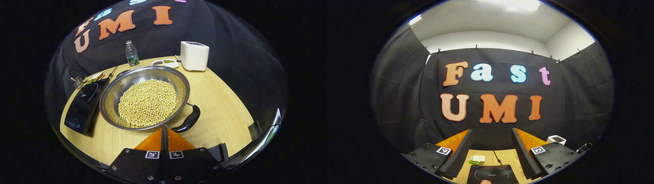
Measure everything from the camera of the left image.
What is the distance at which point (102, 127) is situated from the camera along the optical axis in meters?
0.184

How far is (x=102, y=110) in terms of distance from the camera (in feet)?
0.531

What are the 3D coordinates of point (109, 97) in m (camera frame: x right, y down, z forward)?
(-0.176, 0.014, 0.218)

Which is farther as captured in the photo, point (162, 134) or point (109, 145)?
point (109, 145)

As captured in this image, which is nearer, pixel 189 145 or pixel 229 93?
pixel 189 145

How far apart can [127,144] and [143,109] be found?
12.2 centimetres

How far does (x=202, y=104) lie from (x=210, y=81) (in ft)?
0.526

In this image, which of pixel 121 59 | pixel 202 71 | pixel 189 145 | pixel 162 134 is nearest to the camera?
pixel 189 145

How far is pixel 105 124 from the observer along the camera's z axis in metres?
0.194

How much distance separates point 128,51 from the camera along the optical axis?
12.56 inches

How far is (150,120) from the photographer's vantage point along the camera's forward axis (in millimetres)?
195

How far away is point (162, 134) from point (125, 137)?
0.408 ft

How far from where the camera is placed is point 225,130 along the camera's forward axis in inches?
6.05

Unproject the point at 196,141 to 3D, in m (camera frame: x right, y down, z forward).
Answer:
(0.077, 0.126, 0.149)

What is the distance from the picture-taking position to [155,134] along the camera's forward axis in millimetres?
115

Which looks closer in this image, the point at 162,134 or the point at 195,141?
the point at 162,134

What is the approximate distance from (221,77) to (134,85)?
0.912 metres

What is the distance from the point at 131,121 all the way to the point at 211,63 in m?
0.920

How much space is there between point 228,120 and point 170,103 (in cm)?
18.7

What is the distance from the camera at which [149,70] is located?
0.297m

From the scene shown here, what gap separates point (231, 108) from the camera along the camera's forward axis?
20.0cm

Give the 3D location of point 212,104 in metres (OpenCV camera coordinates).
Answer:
(0.157, 0.038, 0.227)

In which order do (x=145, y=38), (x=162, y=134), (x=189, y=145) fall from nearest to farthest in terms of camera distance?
(x=189, y=145), (x=162, y=134), (x=145, y=38)
